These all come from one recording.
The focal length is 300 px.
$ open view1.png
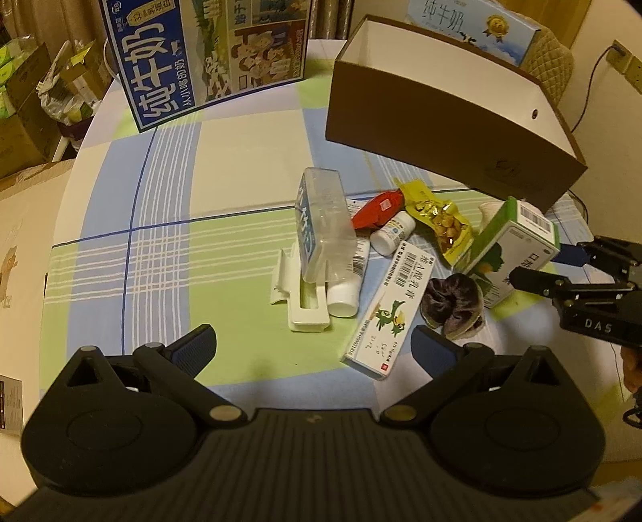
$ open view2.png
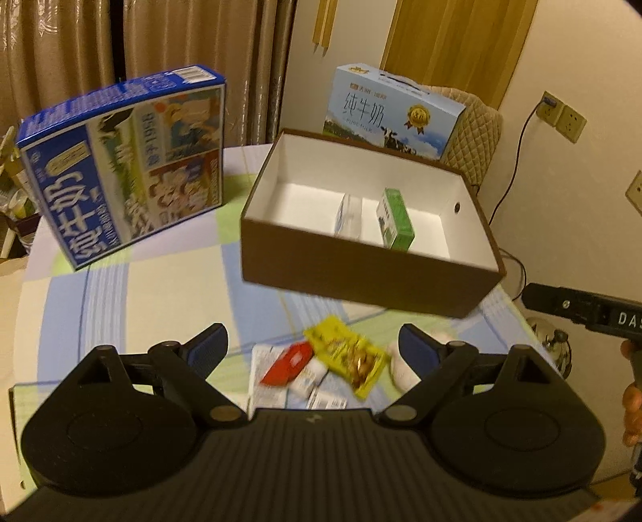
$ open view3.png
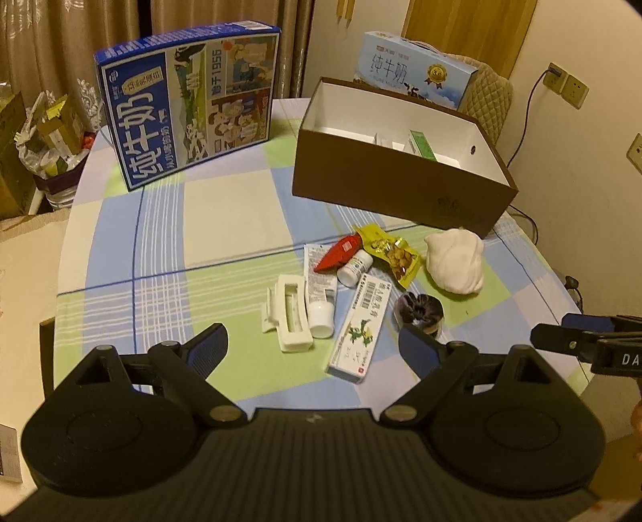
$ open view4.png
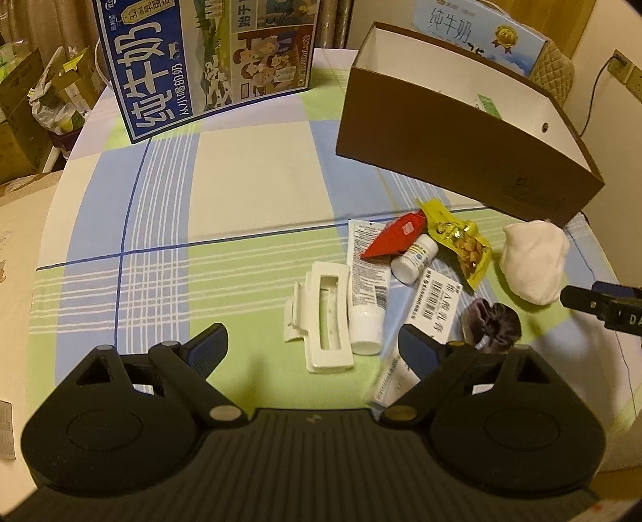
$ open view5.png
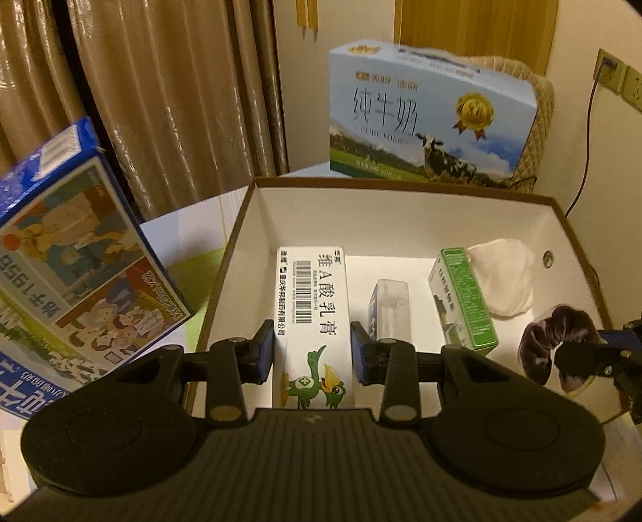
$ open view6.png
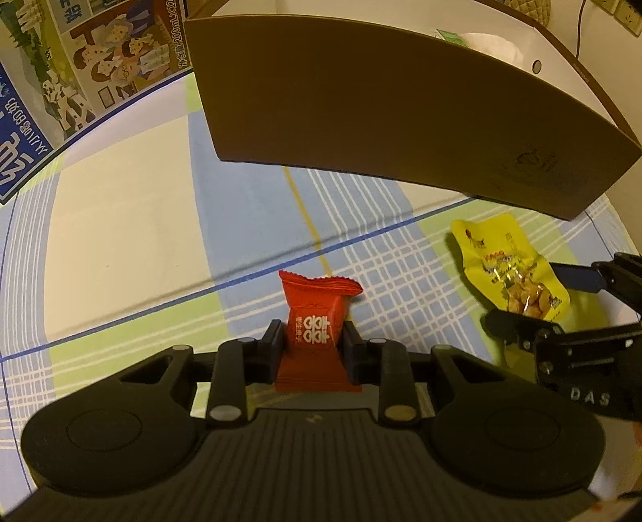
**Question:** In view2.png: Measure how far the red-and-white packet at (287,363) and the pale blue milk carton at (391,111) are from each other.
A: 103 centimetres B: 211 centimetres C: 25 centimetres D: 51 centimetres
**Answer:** D

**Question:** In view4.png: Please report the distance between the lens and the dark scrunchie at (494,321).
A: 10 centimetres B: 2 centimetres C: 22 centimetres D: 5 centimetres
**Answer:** C

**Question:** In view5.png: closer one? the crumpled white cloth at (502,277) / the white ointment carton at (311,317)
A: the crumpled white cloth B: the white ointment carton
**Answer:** B

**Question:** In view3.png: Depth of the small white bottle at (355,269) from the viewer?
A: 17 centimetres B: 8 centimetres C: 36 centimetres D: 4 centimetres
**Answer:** C

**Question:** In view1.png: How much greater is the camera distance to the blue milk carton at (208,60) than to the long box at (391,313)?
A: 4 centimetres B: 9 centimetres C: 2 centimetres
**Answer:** B

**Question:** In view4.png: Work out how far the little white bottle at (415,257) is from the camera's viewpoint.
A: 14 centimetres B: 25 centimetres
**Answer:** B

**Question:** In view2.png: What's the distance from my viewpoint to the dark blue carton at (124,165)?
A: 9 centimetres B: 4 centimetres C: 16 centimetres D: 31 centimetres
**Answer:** D

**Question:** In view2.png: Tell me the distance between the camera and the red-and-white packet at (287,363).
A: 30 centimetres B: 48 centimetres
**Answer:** A

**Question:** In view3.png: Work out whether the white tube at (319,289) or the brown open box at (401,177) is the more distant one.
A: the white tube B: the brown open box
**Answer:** B

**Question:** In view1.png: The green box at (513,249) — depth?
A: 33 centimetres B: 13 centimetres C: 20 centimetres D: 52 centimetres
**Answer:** C

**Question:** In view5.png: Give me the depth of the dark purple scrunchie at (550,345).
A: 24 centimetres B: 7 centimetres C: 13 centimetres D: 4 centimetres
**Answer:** C

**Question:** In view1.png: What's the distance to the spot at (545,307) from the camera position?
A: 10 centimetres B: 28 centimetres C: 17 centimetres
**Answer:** B

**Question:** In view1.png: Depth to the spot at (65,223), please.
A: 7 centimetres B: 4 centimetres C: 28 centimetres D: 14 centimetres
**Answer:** C

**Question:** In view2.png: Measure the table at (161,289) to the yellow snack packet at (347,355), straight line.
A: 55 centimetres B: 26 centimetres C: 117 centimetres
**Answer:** B

